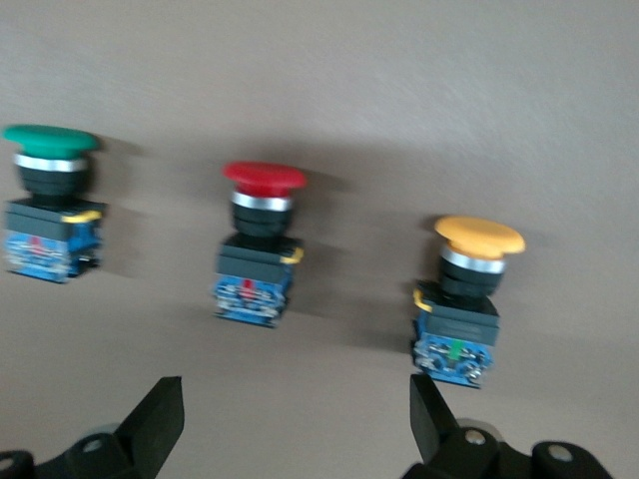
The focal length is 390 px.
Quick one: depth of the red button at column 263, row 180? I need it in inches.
about 6.9 inches
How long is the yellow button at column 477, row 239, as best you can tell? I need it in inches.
about 1.6 inches
